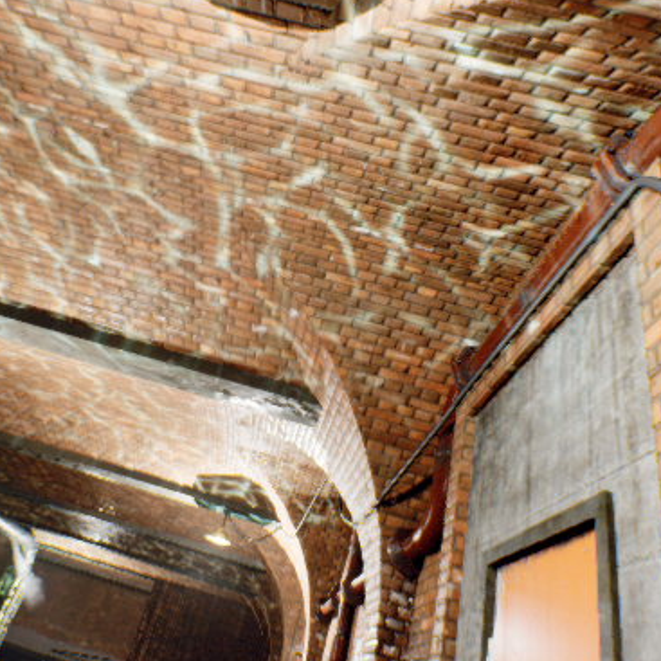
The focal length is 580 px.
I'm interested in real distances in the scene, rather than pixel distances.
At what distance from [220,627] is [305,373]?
2019 cm

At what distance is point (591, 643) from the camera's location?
2.17 metres

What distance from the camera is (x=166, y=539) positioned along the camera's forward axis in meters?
14.1

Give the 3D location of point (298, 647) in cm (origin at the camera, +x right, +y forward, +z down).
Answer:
(-61, 1051, 551)

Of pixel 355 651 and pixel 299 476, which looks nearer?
pixel 355 651

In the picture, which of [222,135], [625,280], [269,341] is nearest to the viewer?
[625,280]

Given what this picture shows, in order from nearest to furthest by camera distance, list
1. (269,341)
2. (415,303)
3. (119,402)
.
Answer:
(415,303) → (269,341) → (119,402)

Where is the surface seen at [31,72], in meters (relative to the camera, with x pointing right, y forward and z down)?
(-1.92, 3.47, -1.65)

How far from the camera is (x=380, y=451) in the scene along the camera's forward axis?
16.5ft

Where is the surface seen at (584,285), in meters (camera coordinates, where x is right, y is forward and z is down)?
(1.17, 2.75, -0.22)

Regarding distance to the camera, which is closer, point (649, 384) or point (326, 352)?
point (649, 384)

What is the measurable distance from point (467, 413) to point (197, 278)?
8.04ft

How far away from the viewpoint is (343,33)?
2.67 m

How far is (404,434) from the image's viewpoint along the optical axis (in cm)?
500

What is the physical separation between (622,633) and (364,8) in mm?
2586

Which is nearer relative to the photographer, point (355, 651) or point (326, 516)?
point (355, 651)

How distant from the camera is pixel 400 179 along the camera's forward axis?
3.60m

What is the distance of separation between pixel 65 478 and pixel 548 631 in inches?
510

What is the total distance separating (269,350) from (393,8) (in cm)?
345

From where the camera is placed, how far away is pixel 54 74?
3440mm

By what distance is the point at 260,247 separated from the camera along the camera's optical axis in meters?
4.39

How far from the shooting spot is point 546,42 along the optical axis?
7.62ft

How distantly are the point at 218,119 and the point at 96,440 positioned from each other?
7442mm
